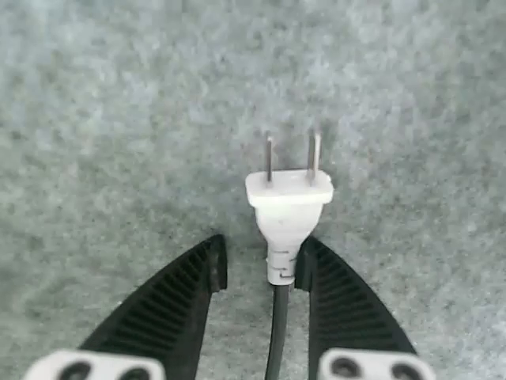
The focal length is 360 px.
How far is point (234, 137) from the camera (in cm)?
10.4
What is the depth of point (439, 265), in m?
0.131
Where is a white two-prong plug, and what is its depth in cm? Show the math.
Position in the image: (287, 198)
Opposite edges: (256, 215), (332, 196)
Apparent span = √((332 - 256)² + (215 - 196)²) = 78 px
Real span ≈ 2.3 cm
Depth = focal length · real span / apparent span = 360 · 2.3 / 78 = 10.6 cm
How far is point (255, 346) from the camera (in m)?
0.139
